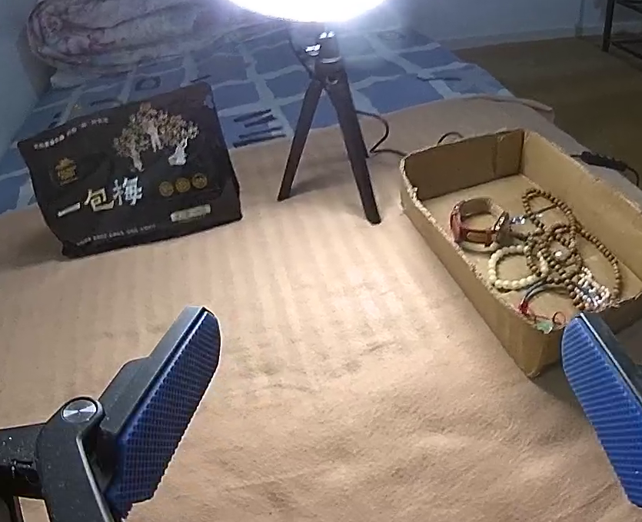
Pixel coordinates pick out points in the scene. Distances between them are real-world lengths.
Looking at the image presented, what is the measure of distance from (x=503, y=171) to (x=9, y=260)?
2.098 ft

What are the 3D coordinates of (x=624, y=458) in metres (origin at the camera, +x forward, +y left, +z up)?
(0.077, -0.060, -0.044)

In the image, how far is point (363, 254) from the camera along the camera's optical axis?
474 millimetres

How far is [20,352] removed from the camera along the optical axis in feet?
1.38

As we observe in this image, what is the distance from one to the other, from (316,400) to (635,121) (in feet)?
4.63

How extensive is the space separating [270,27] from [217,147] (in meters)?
0.80

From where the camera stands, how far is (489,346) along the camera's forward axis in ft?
1.22

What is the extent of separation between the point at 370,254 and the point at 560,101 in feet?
4.16

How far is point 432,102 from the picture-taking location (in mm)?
701

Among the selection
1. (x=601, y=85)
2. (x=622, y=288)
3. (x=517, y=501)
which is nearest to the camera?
(x=517, y=501)

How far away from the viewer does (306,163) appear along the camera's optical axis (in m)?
0.62

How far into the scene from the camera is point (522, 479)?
0.929 ft

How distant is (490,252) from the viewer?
1.455 ft

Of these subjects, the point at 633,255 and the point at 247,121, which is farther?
the point at 247,121

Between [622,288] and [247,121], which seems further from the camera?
[247,121]

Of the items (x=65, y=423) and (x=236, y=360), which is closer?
(x=65, y=423)

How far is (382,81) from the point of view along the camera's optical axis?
0.82 meters

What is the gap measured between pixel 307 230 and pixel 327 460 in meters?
0.27

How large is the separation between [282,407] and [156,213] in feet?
0.91

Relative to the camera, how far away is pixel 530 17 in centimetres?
175.3

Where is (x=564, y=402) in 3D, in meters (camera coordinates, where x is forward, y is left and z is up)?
(0.317, -0.180, -0.115)

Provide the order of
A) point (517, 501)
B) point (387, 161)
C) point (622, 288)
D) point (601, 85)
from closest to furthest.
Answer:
point (517, 501) → point (622, 288) → point (387, 161) → point (601, 85)

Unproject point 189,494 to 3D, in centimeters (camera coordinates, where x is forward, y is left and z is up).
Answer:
(30.9, 10.0, -17.3)
